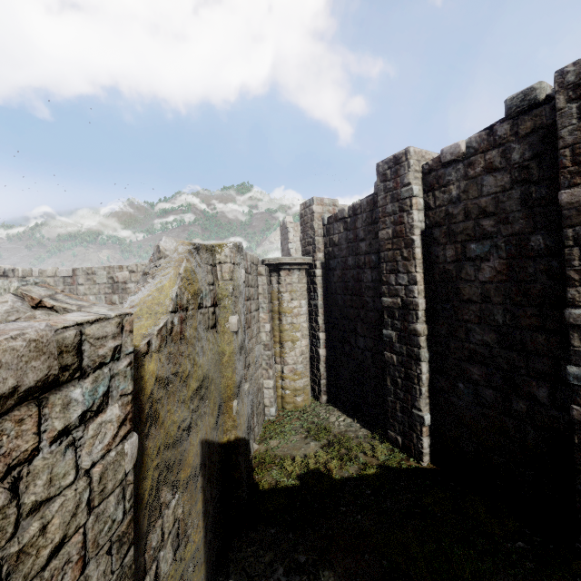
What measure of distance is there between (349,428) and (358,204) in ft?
25.4

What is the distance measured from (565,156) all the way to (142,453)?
300 inches

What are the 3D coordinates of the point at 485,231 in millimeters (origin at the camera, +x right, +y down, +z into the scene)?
(4305, -1314, 6422)

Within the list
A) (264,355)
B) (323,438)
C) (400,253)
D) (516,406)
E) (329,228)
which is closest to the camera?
(516,406)

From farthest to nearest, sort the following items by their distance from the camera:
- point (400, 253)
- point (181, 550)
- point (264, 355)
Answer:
point (264, 355) > point (400, 253) > point (181, 550)

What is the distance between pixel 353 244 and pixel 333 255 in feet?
4.30

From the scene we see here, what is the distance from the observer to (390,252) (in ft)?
27.5

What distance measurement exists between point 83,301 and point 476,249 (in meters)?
7.35

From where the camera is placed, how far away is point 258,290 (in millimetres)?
10922

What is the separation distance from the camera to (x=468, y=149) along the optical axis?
6664 millimetres

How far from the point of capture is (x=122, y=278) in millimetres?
11773

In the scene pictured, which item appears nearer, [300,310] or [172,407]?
[172,407]

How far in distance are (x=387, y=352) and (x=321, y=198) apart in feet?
22.9

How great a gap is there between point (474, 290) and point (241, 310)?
543 cm

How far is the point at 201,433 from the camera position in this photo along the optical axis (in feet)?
15.8

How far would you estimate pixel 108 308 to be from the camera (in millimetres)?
2559

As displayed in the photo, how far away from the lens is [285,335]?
38.4 feet

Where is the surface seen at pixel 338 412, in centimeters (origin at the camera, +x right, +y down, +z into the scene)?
(184, 471, 1120)

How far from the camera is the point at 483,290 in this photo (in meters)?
6.51

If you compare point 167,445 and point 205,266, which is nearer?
point 167,445

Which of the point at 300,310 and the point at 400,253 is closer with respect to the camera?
the point at 400,253

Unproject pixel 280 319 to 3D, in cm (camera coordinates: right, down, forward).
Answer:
(-43, 117, 1187)

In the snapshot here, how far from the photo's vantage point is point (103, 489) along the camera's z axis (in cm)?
229
